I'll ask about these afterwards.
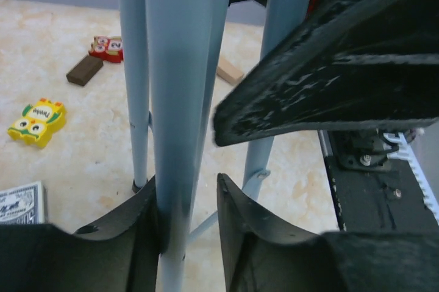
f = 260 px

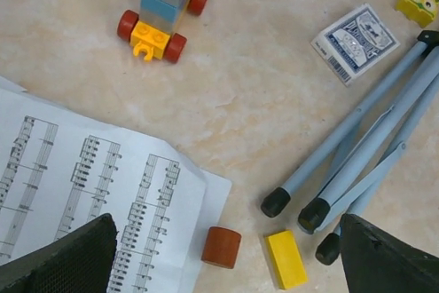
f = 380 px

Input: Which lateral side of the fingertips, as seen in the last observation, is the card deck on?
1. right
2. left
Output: 1. right
